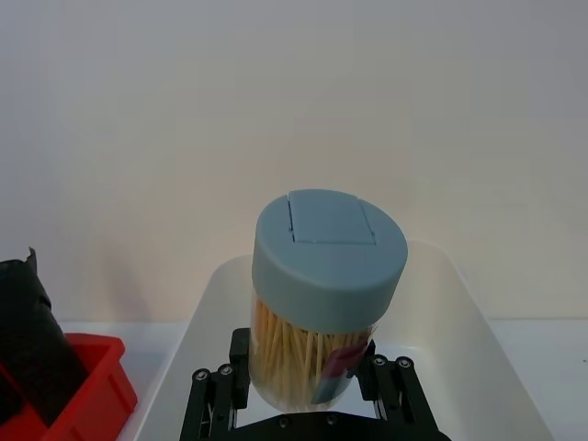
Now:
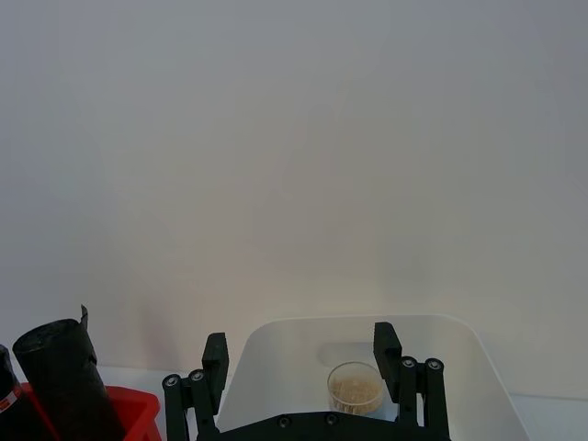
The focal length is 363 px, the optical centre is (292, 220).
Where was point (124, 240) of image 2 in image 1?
[75, 182]
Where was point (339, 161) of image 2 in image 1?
[298, 77]
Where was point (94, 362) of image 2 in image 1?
[47, 305]
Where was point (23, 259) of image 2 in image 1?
out of view
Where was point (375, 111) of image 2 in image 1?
[333, 16]
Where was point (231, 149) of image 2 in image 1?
[180, 69]
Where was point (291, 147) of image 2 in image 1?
[246, 63]
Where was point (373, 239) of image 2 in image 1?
[338, 164]
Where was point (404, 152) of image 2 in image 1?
[366, 62]
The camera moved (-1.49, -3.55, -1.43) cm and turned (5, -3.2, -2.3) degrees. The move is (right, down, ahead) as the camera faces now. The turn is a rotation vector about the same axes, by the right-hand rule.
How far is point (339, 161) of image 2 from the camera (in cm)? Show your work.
Same point in image 1: (298, 77)
Lens distortion: small
Without the rotation = (298, 77) rotated by (-5, 3.2, 2.3) degrees = (323, 113)
Shift in y = 113 − 161 = -48 px
Pixels from centre = 113 − 220 = -107 px
Depth = (focal length × move down − pixels from centre × move ahead) / shift = (363 × (-3.55) − (-107) × (-1.43)) / (-48) = (-1288.65 − 153.01) / (-48) = -1441.66 / (-48) = 30.0 cm
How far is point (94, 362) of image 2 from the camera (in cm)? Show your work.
Same point in image 1: (47, 305)
Lens distortion: small
Without the rotation = (47, 305) rotated by (-5, 3.2, 2.3) degrees = (67, 326)
Shift in y = 326 − 362 = -36 px
Pixels from centre = 326 − 220 = 106 px
Depth = (focal length × move down − pixels from centre × move ahead) / shift = (363 × (-3.55) − 106 × (-1.43)) / (-36) = (-1288.65 − (-151.58)) / (-36) = -1137.07 / (-36) = 31.6 cm
